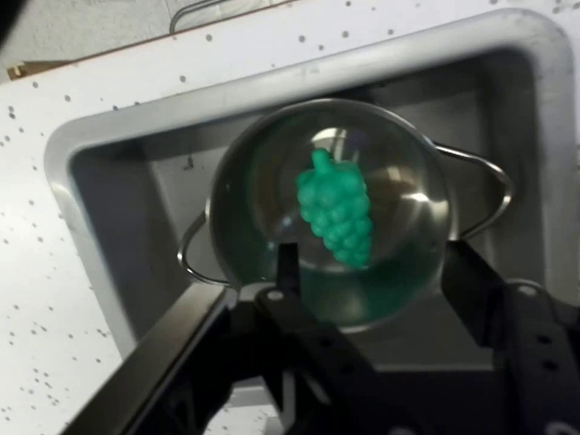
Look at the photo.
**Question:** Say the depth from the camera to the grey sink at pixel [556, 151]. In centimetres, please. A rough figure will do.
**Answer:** That's 19cm.

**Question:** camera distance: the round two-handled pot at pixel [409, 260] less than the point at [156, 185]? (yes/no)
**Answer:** Yes

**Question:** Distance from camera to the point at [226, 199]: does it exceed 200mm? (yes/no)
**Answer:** Yes

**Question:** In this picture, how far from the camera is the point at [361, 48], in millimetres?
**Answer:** Its depth is about 188mm.

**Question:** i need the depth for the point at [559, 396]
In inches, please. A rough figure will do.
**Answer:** Depth: 3in.

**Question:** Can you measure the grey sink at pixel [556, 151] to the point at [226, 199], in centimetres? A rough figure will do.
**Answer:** About 16cm, straight-line.

